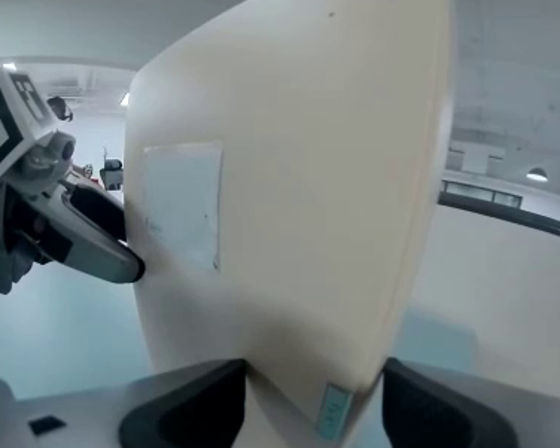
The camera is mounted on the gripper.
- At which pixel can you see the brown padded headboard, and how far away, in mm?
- I can't answer that: there isn't a brown padded headboard in the photo.
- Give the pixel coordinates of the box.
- [289, 201]
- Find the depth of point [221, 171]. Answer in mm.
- Looks like 97 millimetres.
